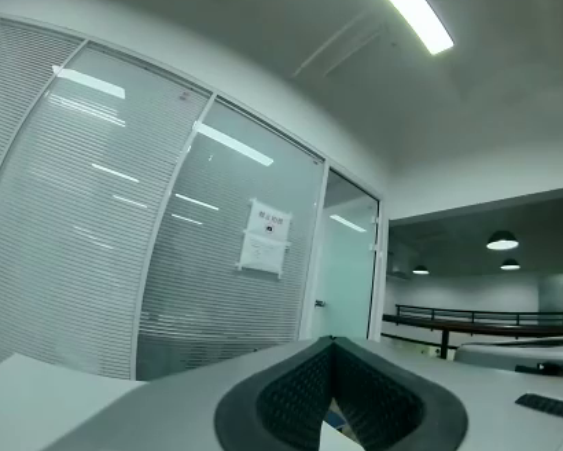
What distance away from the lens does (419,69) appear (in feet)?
6.50

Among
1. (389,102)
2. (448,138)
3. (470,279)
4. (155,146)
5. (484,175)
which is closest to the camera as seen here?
(155,146)

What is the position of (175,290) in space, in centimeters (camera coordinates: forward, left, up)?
(132.2, 71.8, -41.6)

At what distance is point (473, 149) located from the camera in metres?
1.86

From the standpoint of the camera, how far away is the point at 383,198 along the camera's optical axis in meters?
2.69

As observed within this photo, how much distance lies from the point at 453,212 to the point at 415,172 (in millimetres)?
845

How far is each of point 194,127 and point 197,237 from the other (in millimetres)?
837

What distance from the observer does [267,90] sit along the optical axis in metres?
1.93

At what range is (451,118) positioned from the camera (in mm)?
2212

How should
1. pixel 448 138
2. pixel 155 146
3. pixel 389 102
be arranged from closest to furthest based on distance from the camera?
pixel 155 146
pixel 448 138
pixel 389 102

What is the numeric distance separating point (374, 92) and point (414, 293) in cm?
754.1

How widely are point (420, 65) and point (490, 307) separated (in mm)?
7472

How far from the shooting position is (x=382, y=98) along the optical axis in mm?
2653

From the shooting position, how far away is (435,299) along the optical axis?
6104mm

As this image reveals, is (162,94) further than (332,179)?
No

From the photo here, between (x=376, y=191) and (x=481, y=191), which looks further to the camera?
(x=376, y=191)

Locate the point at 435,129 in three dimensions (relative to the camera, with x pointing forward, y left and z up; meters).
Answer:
(2.413, -2.217, 1.504)

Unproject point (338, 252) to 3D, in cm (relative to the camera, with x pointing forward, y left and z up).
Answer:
(302.0, -85.0, -40.4)

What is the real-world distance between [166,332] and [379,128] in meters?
3.57

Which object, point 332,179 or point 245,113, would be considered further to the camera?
point 332,179

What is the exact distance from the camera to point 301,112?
2117mm

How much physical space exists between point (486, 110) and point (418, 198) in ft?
5.35

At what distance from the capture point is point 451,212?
203.2cm
